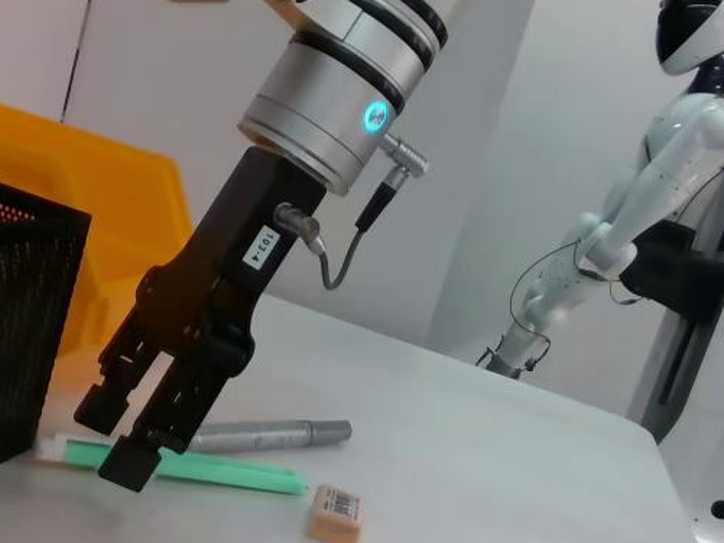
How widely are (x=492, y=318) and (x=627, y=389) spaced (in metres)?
0.428

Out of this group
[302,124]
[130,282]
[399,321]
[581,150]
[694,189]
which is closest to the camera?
[302,124]

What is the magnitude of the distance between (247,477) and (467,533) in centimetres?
11.4

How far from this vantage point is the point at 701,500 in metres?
1.919

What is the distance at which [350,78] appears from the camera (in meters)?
0.350

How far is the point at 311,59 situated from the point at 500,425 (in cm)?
35.7

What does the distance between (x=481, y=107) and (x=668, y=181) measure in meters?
1.109

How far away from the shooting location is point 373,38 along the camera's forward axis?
0.351 metres

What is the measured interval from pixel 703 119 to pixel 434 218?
1161mm

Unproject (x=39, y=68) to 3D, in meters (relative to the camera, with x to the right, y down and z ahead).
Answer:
(-0.289, -0.183, 0.789)

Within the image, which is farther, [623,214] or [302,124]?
[623,214]

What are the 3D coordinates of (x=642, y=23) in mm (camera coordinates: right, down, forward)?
(734, -652, 2363)

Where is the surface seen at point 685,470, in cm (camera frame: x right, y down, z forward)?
(69.3, 42.7, 192.5)

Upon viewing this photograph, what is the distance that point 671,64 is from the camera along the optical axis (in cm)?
194.8

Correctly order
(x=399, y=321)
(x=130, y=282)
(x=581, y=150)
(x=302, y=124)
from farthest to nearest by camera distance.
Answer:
(x=581, y=150) → (x=399, y=321) → (x=130, y=282) → (x=302, y=124)

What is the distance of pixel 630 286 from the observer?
77.11 inches

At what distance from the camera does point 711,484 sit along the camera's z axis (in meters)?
1.908

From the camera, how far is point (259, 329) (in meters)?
0.679

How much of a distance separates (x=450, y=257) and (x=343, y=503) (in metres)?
0.437

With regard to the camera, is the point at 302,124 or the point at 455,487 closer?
the point at 302,124

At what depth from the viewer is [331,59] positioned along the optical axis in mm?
350

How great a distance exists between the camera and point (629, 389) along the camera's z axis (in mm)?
2522

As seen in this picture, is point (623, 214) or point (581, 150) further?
point (581, 150)
